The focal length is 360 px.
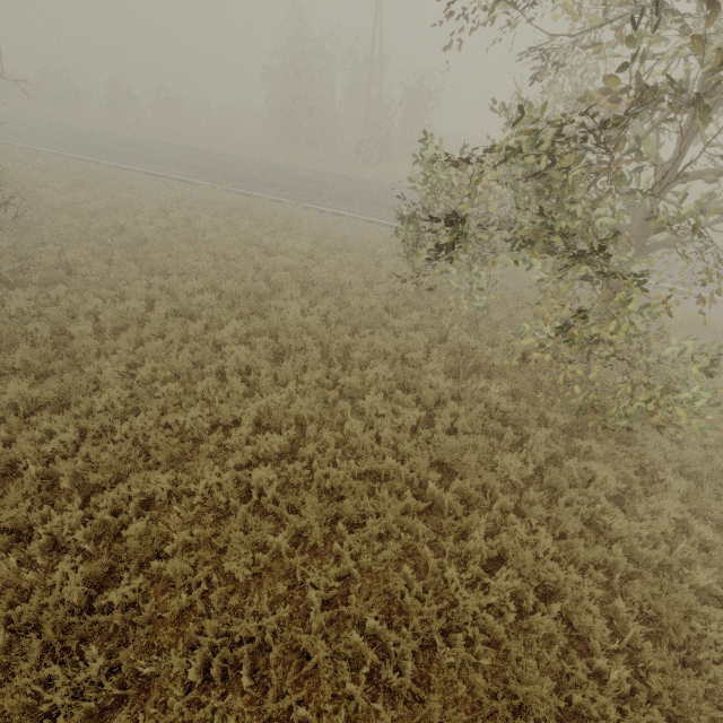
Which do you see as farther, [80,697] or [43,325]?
[43,325]

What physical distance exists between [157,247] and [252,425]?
27.9ft

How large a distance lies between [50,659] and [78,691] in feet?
1.67

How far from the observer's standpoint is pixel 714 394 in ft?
15.1

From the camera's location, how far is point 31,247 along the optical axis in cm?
1117

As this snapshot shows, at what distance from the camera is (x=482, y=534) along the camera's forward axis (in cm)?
534

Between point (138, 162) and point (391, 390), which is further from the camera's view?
point (138, 162)

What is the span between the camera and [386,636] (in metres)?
4.52

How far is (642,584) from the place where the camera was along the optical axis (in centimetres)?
513

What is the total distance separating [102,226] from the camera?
1343 cm

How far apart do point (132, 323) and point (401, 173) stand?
2131cm

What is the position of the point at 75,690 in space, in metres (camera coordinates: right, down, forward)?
(-3.22, 3.70, 4.07)

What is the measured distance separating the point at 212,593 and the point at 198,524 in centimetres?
100

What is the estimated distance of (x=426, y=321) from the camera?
9.97 metres

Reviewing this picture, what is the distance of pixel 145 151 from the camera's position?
74.9 ft

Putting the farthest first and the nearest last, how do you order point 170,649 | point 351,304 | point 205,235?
1. point 205,235
2. point 351,304
3. point 170,649

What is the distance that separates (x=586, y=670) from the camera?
4426 mm

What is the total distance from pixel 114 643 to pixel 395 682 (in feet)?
11.3

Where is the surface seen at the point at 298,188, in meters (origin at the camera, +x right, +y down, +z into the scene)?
(-3.32, -9.18, 19.14)

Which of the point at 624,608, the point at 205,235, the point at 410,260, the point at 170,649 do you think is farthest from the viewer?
the point at 205,235

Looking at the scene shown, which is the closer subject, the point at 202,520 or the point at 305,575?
the point at 305,575

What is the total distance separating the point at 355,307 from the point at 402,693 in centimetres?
815
